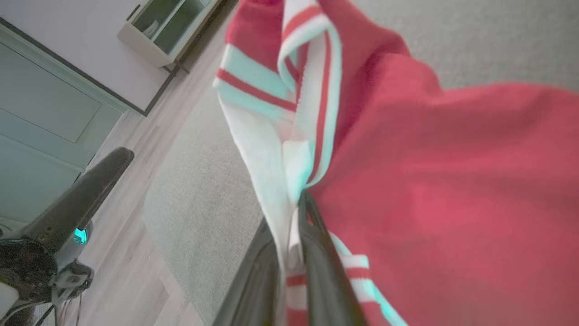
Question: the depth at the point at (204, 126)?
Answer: Roughly 383mm.

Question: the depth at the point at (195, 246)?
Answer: Roughly 263mm.

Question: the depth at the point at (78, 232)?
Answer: Roughly 152mm.

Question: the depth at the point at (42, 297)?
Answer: Roughly 139mm.

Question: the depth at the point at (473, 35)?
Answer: Roughly 151mm.

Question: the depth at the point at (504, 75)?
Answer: Roughly 127mm.

